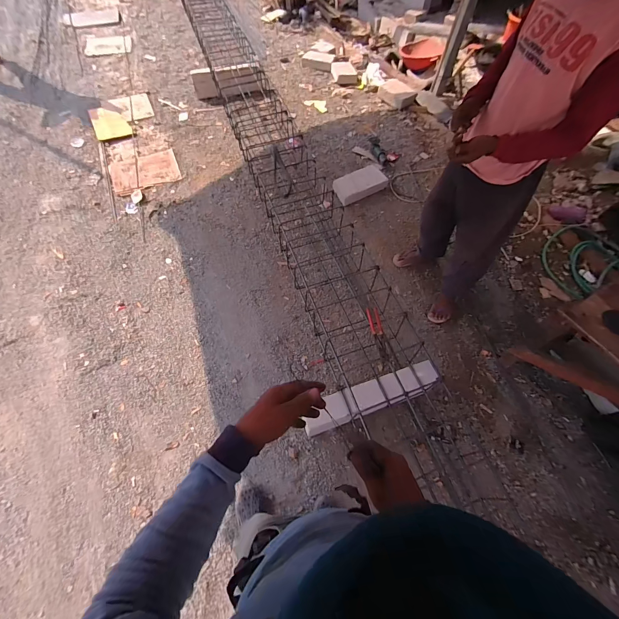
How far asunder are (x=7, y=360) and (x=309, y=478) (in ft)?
4.974

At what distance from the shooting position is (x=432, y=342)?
1594 millimetres

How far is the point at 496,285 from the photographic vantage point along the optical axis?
1.737 metres

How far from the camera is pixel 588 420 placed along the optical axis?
1.407 meters

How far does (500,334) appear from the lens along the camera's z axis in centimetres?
160.6

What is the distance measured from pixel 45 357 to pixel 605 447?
2582 millimetres

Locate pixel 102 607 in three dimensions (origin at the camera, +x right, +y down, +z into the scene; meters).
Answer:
(-0.190, 0.275, 0.285)

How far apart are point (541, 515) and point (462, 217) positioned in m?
1.222

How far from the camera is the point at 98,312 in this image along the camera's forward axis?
160.5 cm

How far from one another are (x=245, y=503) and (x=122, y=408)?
67.9 cm

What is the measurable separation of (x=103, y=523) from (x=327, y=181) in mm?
2194

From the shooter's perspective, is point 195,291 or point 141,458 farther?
point 195,291

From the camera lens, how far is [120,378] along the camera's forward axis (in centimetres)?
143.1

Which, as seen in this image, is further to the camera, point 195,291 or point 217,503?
point 195,291

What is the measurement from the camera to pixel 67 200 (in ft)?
6.598

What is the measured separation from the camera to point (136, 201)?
199.7 centimetres

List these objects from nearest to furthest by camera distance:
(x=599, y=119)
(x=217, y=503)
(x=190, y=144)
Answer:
(x=217, y=503) → (x=599, y=119) → (x=190, y=144)

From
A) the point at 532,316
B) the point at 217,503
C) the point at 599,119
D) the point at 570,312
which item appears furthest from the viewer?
the point at 532,316

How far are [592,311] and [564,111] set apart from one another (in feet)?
2.242

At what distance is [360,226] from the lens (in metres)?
1.928

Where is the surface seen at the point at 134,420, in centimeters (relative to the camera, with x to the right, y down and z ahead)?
(-76.2, 48.4, 135.1)

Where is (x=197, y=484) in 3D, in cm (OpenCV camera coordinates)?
(-13.1, 20.5, 36.3)

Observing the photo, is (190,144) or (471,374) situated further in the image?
(190,144)
